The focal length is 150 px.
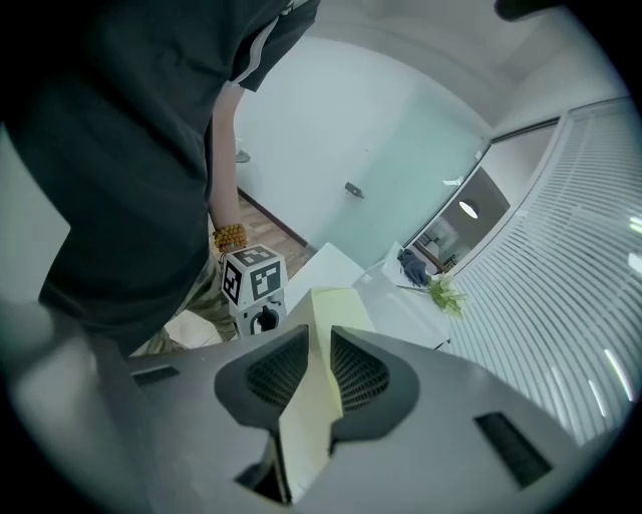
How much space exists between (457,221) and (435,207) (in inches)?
16.67

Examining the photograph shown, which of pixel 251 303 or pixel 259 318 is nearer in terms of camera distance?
pixel 251 303

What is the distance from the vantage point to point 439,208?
1.225m

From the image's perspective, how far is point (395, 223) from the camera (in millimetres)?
1431

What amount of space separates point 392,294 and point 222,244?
16.65 inches

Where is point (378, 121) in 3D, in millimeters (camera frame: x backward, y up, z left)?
(-1097, 1243, -536)

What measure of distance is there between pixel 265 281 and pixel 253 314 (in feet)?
0.262

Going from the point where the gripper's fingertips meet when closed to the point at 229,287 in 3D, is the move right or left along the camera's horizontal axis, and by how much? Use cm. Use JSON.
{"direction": "left", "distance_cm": 13.2}

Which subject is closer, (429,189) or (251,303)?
(251,303)

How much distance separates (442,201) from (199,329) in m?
2.284

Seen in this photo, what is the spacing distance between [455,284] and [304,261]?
1460 mm

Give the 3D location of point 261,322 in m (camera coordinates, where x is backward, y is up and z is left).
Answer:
(-0.285, -0.140, 0.123)

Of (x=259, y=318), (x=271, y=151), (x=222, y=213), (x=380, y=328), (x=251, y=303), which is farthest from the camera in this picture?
(x=271, y=151)

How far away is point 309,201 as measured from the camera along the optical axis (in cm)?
165.0

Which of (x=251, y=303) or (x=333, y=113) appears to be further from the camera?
(x=333, y=113)

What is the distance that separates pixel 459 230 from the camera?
53.37 inches

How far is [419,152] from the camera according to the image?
1092 millimetres

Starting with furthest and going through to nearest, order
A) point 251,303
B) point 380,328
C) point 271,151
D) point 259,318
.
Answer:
point 271,151, point 380,328, point 259,318, point 251,303

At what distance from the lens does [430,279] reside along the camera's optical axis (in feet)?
1.557

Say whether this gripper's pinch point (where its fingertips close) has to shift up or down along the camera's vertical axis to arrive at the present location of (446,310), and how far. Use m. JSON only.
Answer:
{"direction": "down", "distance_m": 0.127}

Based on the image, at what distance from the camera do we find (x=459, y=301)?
37.4 centimetres

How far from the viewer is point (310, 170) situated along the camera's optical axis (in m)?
1.503

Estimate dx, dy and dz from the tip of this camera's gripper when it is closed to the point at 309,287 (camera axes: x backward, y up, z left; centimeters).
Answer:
(-46.3, -7.2, 3.8)

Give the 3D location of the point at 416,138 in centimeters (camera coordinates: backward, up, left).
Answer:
(-104.8, 107.4, -87.6)

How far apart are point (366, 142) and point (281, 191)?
1.086 meters

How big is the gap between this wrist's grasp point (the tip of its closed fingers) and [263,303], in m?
0.180

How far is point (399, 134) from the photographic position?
1.086 metres
